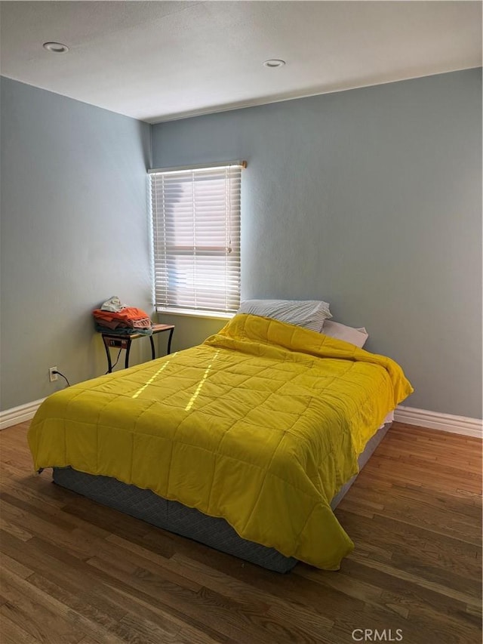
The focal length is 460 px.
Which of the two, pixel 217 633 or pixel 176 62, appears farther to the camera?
pixel 176 62

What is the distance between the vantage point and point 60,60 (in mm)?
2887

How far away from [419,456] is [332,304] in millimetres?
1325

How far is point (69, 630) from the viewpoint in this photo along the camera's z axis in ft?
5.28

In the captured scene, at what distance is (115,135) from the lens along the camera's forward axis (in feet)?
13.4

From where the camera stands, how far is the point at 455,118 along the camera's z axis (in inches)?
123

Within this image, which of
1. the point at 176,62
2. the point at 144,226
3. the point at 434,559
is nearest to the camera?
the point at 434,559

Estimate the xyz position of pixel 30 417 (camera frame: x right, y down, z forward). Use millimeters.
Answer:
(-1636, 738, 3535)

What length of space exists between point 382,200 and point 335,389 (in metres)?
1.63

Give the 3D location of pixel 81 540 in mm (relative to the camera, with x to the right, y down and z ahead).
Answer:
(-735, 1004, 2090)

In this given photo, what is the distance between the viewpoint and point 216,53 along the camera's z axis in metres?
2.76

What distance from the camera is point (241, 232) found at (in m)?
4.09

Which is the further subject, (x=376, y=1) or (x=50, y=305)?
(x=50, y=305)

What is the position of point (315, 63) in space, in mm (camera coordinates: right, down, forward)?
(476, -1658, 2920)

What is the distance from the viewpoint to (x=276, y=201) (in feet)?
12.7

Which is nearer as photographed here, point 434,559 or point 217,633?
point 217,633

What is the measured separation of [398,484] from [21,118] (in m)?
3.53

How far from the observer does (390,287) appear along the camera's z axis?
3459mm

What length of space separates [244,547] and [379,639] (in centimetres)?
60

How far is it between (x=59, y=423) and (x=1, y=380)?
1.21m

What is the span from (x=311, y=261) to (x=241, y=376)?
4.51 feet

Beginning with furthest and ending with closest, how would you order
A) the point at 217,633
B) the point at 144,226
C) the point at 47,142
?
the point at 144,226
the point at 47,142
the point at 217,633

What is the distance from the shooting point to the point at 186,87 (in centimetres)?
341
